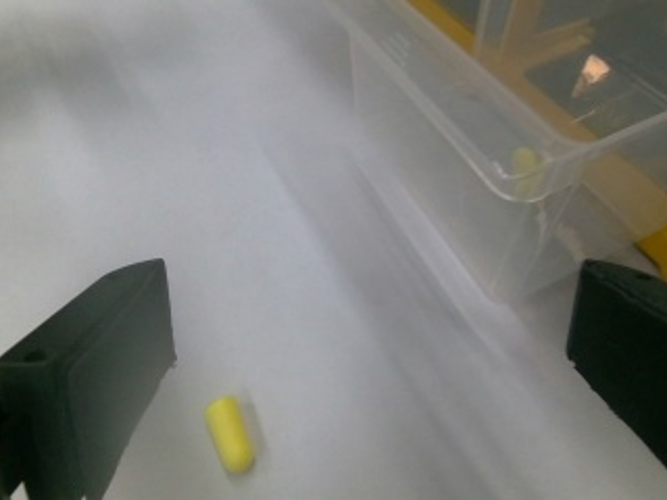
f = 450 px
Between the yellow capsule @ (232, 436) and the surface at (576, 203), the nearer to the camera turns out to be the surface at (576, 203).
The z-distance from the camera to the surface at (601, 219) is 13.7cm.
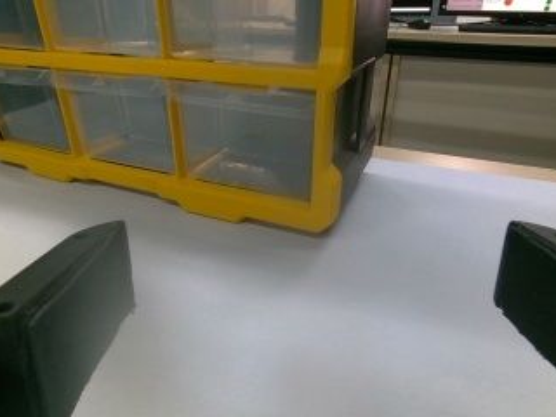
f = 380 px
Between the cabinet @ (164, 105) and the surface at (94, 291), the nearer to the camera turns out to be the surface at (94, 291).
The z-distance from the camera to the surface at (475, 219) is 30.0cm.
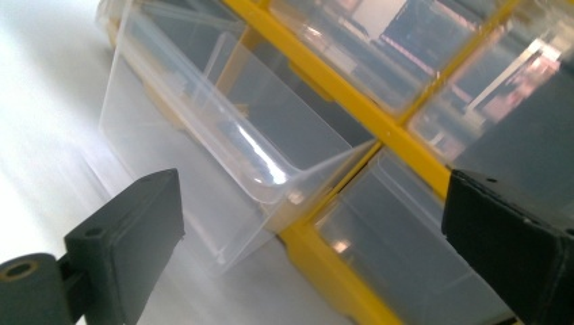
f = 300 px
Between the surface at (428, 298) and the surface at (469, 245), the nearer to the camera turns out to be the surface at (469, 245).
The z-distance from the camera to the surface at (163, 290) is 15.1cm.
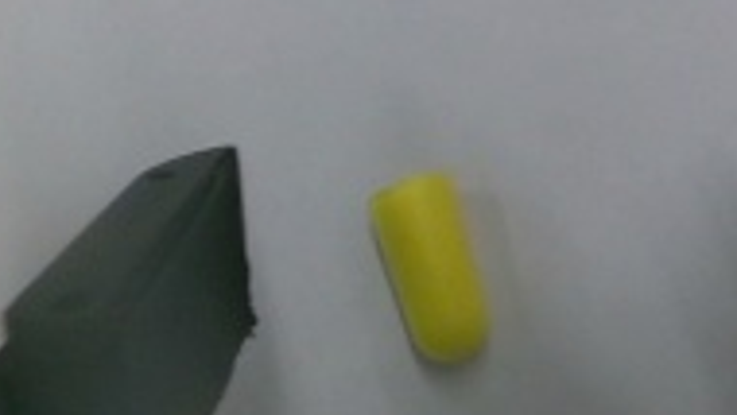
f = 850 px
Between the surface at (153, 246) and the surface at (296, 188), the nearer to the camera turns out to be the surface at (153, 246).
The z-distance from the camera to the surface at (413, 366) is 12.4cm.
